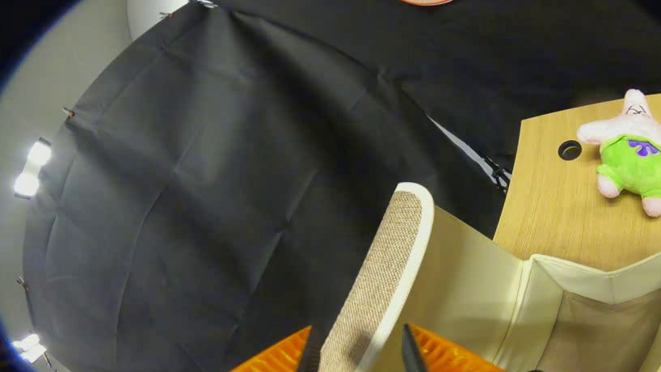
Input: Distance of the spot at 162,156 from the lens? Measure in m.
Output: 0.723 m
Input: Distance of the spot at 159,120 from the lens? Measure in m.
Output: 0.730 m
Input: Distance of the spot at 212,134 from the lens? Measure in m.
Output: 0.761 m
Input: Distance of the spot at 322,68 from the lens? Measure in m.
Output: 0.857 m
Input: Distance of the spot at 321,213 from the lens? Measure in m.
Output: 0.778 m
Input: Distance of the spot at 454,160 from the lens? Measure in m.
Output: 0.948 m
Input: what is distance between the spot at 322,68 and the spot at 162,156
Measure in m.
Output: 0.629 m
